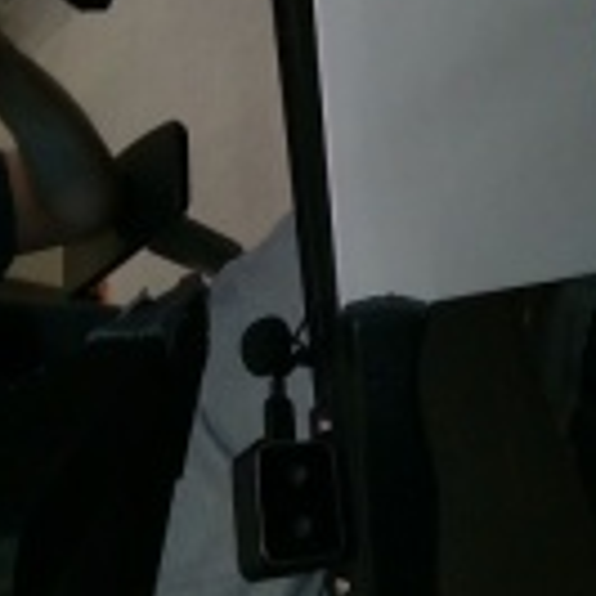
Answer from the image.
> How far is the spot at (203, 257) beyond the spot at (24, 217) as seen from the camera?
approximately 17.7cm
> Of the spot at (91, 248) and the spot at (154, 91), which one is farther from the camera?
the spot at (154, 91)
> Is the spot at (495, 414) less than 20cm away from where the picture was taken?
no
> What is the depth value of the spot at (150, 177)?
approximately 69.1cm
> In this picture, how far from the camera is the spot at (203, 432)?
approximately 64.6cm
